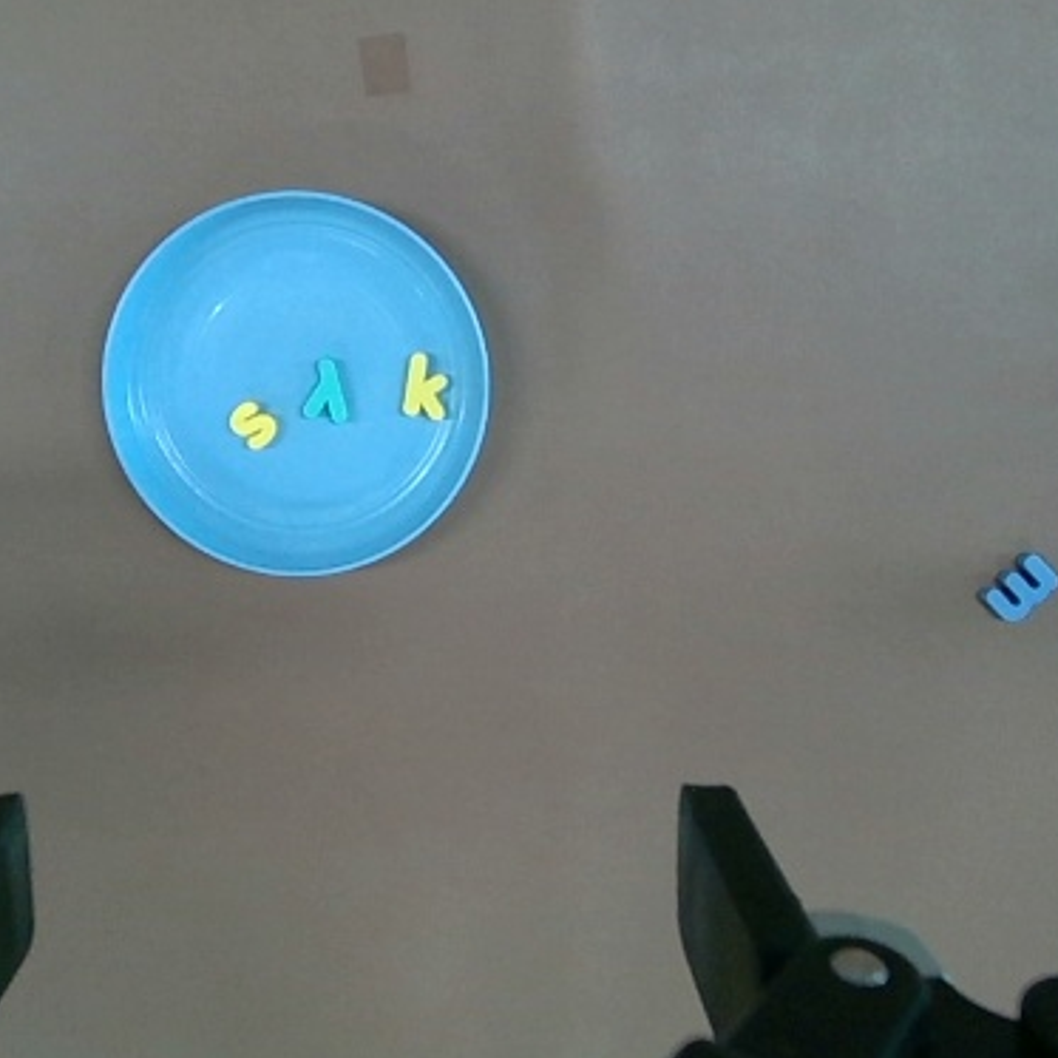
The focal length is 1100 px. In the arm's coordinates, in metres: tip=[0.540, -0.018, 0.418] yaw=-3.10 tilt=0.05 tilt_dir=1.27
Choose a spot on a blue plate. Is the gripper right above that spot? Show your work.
Blue plate: pixel (270, 285)
Where the gripper would land: (422, 407)
Offset right in the picture ≈ -0.077 m
Offset up in the picture ≈ 0.064 m
Picture right, in the arm's axes = (cos(yaw), sin(yaw)) = (cos(-3.10), sin(-3.10)) = (-0.999, -0.042)
Picture up, in the arm's axes = (-sin(yaw), cos(yaw)) = (0.042, -0.999)
Move = offset right * picture right + offset up * picture up = -0.077 * (-0.999, -0.042) + 0.064 * (0.042, -0.999) = (0.080, -0.061) m
New position = tip + move = (0.540, -0.018) + (0.080, -0.061) = (0.620, -0.079) m
Length of the move = sqrt(0.080^2 + (-0.061)^2) = 0.101 m
Lined up (within 0.02 m)? 0.101 >= 0.02, so no
